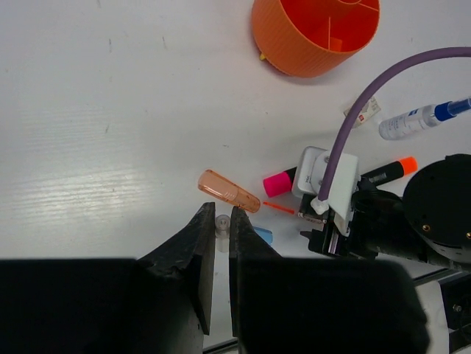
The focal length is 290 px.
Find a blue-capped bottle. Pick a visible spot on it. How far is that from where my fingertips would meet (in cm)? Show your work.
Where the fingertips would meet: at (223, 212), depth ≈ 14.9 cm
Blue-capped bottle: at (398, 128), depth ≈ 43.0 cm
Forward = object depth - fingertip depth = 43.0 - 14.9 = 28.1 cm
Right of the fingertips ≈ 25.0 cm
Down from the fingertips ≈ -9.3 cm
Straight-line distance = √(forward² + right² + down²) = √(28.1² + 25.0² + (-9.3)²) = 38.7 cm
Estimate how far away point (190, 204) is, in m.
0.351
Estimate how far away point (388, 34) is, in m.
0.490
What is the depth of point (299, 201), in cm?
40.0
